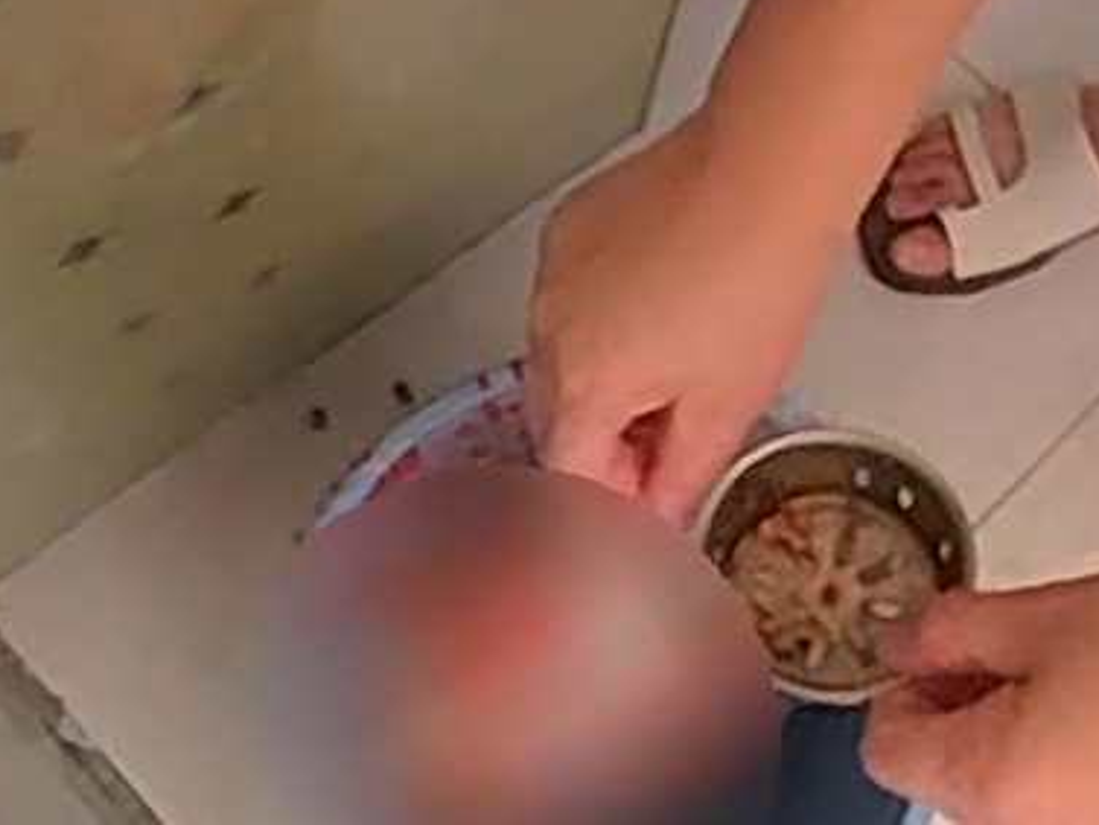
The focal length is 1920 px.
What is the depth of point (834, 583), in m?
0.537
